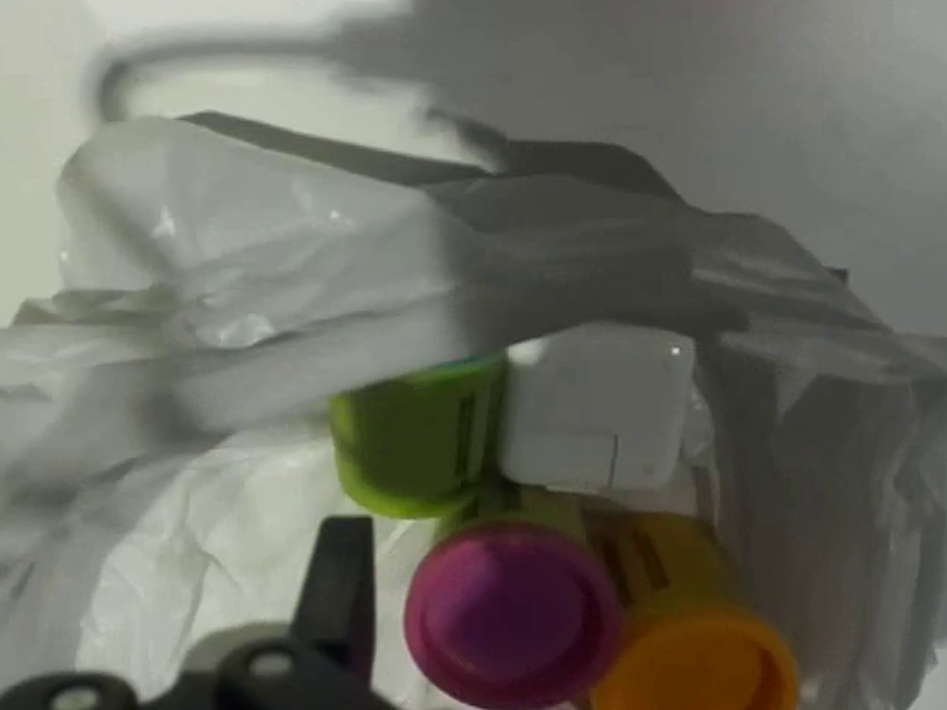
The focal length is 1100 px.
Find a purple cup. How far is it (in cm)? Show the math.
Pixel: (514, 622)
Opposite edges: (404, 616), (622, 616)
Size in the image = 622 - 404 = 218 px
Real size ≈ 5.0 cm
Distance from the camera = focal length * real size / size in the image = 1100 * 5.0 / 218 = 25.2 cm
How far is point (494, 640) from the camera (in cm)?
26.1
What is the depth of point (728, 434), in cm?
28.6
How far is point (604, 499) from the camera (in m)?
0.300
